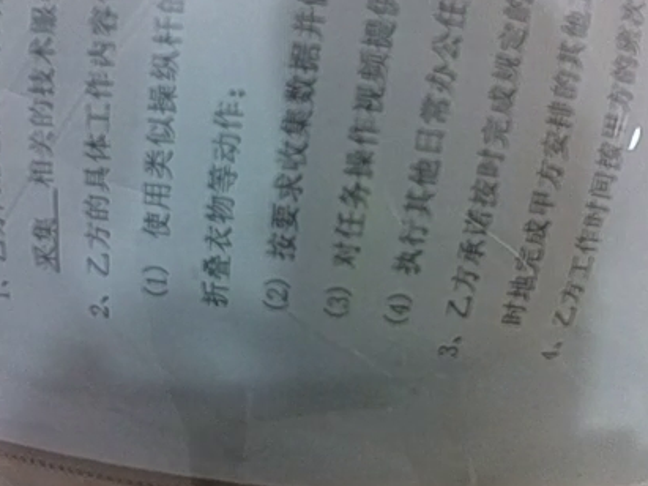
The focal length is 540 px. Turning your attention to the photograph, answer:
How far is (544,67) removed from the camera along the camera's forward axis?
64mm

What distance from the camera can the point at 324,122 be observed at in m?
0.067

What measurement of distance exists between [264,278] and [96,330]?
28 millimetres

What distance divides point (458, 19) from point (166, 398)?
0.230ft

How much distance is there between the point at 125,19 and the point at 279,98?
0.89 inches

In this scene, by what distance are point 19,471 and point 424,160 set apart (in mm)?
95

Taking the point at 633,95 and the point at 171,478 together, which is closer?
the point at 633,95

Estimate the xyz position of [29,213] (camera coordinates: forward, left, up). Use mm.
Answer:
(69, 42, 4)

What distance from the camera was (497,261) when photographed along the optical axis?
0.244 feet

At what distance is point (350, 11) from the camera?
0.062 meters

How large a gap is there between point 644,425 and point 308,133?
0.275 ft

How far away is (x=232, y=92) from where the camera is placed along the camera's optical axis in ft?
0.212

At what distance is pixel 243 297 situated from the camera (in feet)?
0.246

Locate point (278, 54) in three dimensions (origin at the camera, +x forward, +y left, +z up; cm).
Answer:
(6.3, 0.6, 2.3)

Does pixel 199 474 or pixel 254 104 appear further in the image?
pixel 199 474

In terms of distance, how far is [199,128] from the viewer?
0.066 metres

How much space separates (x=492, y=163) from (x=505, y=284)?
19 mm

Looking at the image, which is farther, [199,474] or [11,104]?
[199,474]

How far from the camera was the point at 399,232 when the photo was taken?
0.072 meters

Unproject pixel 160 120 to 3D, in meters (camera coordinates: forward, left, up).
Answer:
(0.066, 0.021, 0.016)

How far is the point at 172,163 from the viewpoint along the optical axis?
6.8 centimetres
